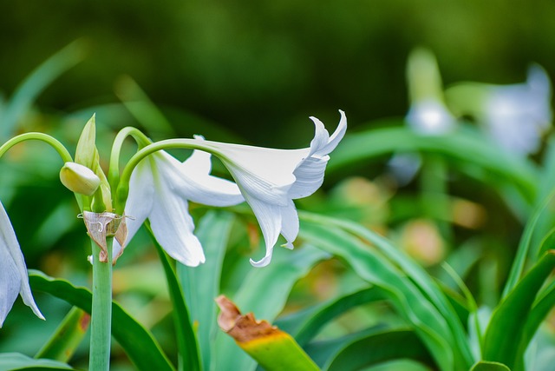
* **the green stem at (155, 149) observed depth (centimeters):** 53
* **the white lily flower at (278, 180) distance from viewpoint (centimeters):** 53
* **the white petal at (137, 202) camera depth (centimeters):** 58
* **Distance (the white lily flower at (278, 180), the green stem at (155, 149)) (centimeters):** 6
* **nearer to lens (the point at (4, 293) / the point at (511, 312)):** point at (4, 293)
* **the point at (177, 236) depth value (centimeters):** 59
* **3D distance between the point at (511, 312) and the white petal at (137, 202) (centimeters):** 24
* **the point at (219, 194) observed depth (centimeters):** 59
